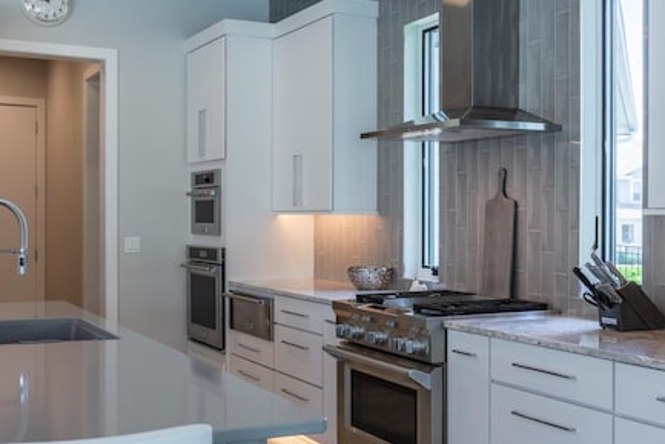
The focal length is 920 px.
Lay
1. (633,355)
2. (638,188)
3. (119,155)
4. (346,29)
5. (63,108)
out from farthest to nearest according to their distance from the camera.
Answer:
(63,108)
(119,155)
(346,29)
(638,188)
(633,355)

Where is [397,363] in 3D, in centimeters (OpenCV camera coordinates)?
(27, 58, 377)

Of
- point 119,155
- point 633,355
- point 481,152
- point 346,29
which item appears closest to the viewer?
point 633,355

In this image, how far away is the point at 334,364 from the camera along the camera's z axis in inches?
179

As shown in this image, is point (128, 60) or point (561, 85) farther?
point (128, 60)

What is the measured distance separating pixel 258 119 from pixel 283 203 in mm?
565

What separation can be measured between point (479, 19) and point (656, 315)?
4.82ft

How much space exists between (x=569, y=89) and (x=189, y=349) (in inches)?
135

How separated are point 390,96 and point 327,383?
1.61m

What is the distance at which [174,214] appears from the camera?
629 centimetres

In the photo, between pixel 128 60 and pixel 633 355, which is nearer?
pixel 633 355

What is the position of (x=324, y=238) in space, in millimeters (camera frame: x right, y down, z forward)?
(-48, 106, 5768)

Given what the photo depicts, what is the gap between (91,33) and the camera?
600 centimetres

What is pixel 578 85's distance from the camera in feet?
12.1

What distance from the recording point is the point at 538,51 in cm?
389

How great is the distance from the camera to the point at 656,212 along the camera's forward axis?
9.58 feet

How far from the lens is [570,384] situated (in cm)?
294

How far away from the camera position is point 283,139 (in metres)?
5.64

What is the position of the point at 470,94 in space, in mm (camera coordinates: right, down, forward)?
(583, -538, 3874)

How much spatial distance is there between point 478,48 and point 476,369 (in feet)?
4.50

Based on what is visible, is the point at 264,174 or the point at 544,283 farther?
the point at 264,174

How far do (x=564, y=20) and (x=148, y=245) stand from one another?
11.3ft

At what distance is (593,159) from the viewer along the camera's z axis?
369 centimetres
